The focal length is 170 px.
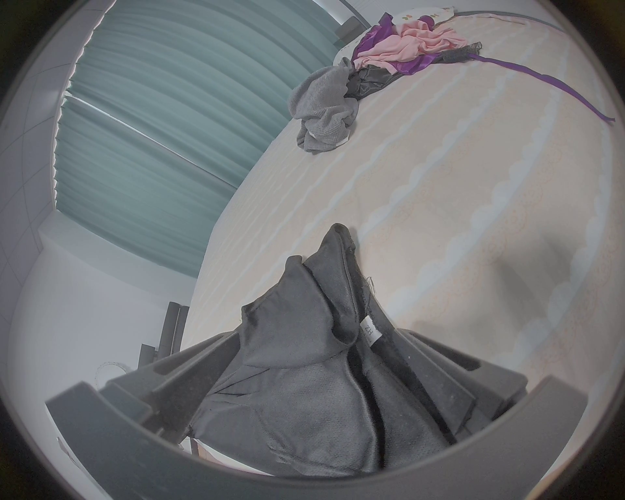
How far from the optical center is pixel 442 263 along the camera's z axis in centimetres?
10.3

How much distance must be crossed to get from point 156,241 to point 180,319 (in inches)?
42.38

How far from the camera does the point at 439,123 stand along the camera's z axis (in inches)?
5.40

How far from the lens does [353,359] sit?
115 millimetres

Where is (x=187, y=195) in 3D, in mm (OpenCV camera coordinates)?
(-1302, -564, 1470)

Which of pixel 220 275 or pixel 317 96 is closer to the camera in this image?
pixel 317 96

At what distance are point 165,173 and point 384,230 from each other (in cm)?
200.4

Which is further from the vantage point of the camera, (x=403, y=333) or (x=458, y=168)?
(x=458, y=168)

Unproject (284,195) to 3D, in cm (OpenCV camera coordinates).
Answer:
(-6.0, -11.9, 36.1)

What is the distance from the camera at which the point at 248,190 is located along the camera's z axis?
0.790 metres

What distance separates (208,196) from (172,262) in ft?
4.302

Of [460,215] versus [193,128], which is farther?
[193,128]

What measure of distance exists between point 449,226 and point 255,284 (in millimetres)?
291

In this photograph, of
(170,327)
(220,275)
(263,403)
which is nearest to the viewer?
(263,403)

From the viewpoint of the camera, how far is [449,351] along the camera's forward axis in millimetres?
55

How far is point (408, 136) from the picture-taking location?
16.7 cm

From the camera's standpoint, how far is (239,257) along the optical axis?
1.396 feet

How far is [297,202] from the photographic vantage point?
30.2cm

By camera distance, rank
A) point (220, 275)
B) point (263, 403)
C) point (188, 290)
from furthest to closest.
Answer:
point (188, 290) > point (220, 275) > point (263, 403)

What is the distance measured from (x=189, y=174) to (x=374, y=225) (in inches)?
72.71

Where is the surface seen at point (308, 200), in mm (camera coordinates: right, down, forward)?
(-7, -82, 275)

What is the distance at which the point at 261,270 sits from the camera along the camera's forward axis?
0.296 metres

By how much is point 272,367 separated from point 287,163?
489 mm
